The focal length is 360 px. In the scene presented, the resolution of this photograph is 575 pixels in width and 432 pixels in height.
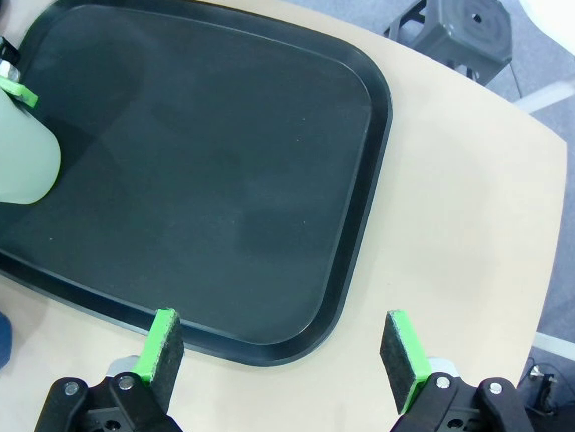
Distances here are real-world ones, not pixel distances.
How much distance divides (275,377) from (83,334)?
0.536 ft

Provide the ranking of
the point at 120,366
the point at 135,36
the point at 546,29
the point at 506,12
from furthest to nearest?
the point at 506,12 > the point at 546,29 > the point at 135,36 > the point at 120,366

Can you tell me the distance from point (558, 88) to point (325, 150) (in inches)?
26.65

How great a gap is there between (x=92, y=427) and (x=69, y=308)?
0.694ft

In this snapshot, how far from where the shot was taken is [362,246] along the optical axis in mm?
283

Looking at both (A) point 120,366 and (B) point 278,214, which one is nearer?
(A) point 120,366

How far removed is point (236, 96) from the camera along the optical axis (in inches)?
10.69

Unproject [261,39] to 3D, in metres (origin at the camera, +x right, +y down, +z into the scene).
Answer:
(-0.022, -0.147, 0.275)

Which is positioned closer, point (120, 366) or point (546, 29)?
point (120, 366)

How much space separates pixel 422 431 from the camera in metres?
0.075

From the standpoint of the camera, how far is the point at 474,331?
0.295 metres

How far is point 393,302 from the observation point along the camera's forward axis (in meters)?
0.285

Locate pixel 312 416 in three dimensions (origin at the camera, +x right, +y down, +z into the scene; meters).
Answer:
(0.021, 0.171, 0.275)

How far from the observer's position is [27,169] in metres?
0.203

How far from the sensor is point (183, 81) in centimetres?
26.7

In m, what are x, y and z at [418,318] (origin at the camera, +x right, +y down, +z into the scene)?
(0.112, 0.088, 0.288)

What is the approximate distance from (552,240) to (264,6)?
1.210 ft

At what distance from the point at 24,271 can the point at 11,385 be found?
12.0cm

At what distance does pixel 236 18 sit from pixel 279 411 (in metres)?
0.331

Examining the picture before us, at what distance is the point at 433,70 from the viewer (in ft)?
0.973

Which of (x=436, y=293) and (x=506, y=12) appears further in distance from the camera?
(x=506, y=12)

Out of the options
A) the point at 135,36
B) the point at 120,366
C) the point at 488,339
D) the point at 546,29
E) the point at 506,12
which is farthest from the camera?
the point at 506,12

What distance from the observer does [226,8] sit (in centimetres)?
26.4
